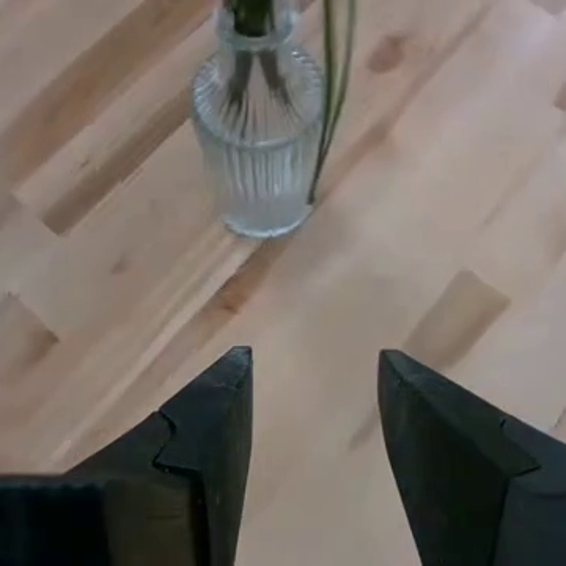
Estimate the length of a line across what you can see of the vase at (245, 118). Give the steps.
True size ≈ 5.3 cm
Opposite edges: (194, 118), (321, 118)
Size in the image = 321 - 194 = 127 px
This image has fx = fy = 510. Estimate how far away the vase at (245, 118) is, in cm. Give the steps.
Distance from the camera = focal length * true size / size in the image = 510 * 5.3 / 127 = 21.3 cm
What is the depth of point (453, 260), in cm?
28.0
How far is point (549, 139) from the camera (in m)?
0.305
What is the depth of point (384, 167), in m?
0.299
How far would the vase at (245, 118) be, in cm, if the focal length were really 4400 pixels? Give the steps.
Distance from the camera = focal length * true size / size in the image = 4400 * 5.3 / 127 = 183.6 cm
